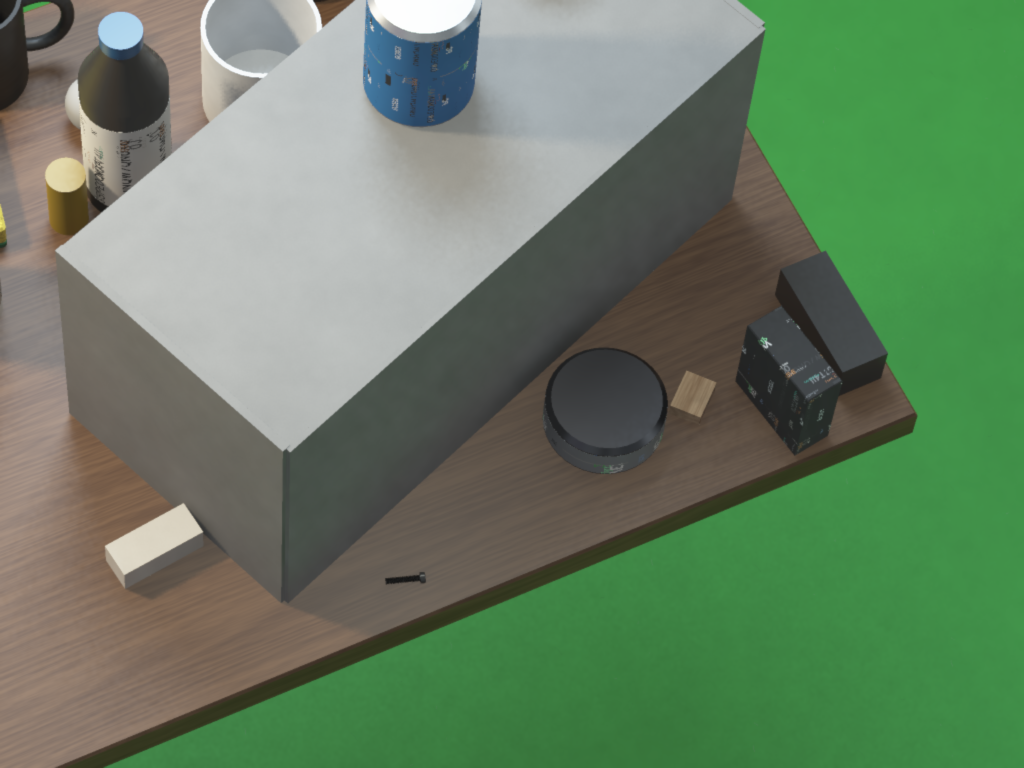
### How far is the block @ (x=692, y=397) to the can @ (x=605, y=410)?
0.07 meters.

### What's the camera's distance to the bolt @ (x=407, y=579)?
2.75 meters.

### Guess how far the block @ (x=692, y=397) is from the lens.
2.82 meters.

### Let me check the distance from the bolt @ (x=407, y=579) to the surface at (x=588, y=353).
0.21 meters.

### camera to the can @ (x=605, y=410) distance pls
2.79 meters.

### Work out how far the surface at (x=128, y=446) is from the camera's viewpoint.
2.76 meters.

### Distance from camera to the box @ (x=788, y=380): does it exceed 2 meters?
Yep.

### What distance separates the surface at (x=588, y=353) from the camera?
2.81 meters.

